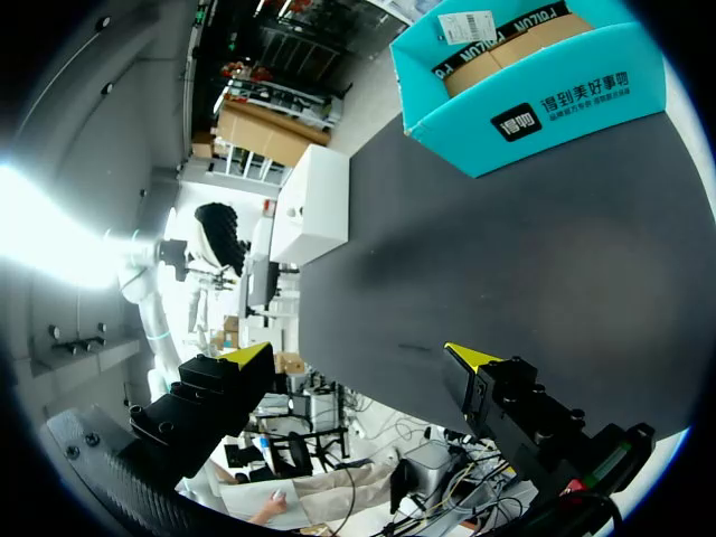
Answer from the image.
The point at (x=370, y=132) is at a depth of 2.21 m.
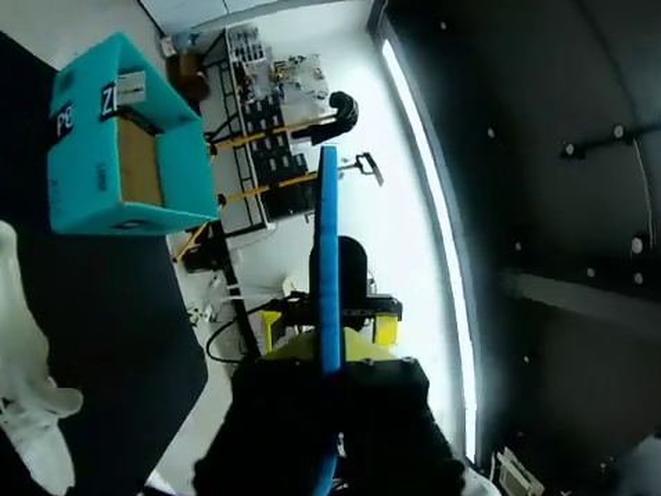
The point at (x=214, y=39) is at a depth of 2.53 m.
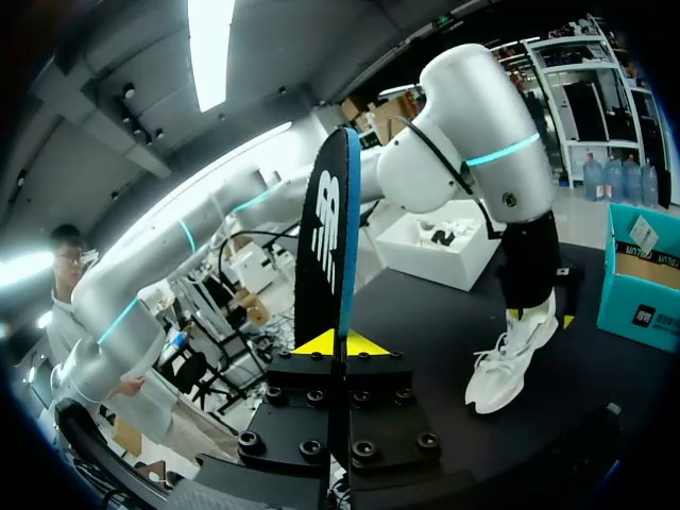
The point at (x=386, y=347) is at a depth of 0.56 m.
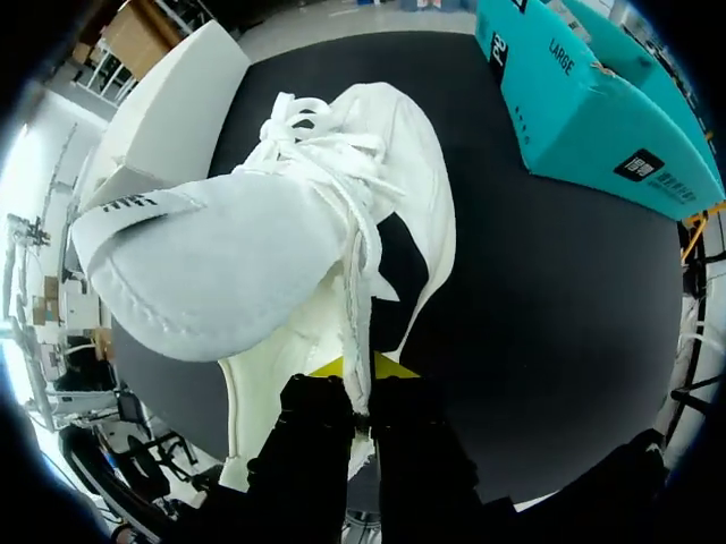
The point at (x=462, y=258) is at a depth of 0.20 m.
